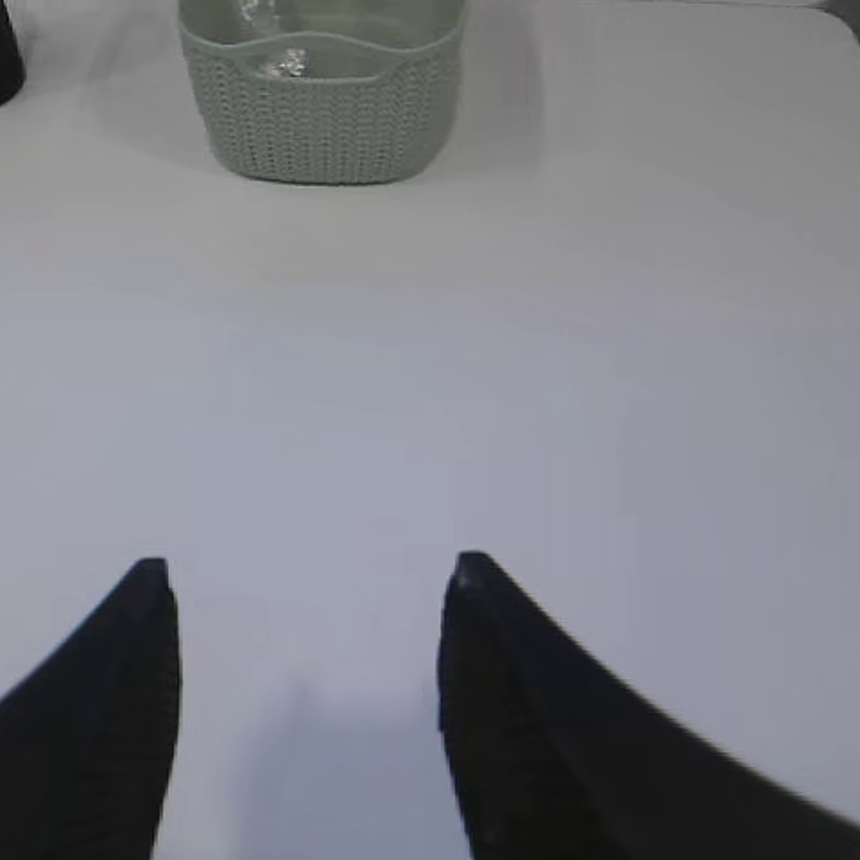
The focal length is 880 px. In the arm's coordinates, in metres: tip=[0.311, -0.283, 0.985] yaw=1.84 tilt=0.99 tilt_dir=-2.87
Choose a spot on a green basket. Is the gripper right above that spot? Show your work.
Green basket: at (319, 117)
Where the gripper would land: (295, 809)
Offset right in the image ≈ 0.014 m
Offset up in the image ≈ 0.327 m
Image right, in the arm's axes = (cos(yaw), sin(yaw)) = (cos(1.84), sin(1.84)) = (-0.266, 0.964)
Image up, in the arm's axes = (-sin(yaw), cos(yaw)) = (-0.964, -0.266)
Move = offset right × image right + offset up × image up = 0.014 × (-0.266, 0.964) + 0.327 × (-0.964, -0.266) = (-0.319, -0.073) m
Goal = tip + move = (0.311, -0.283) + (-0.319, -0.073) = (-0.008, -0.356) m
Distance to move = √((-0.319)² + (-0.073)²) = 0.327 m
Lined up (within 0.02 m)? 0.327 ≥ 0.02, so no
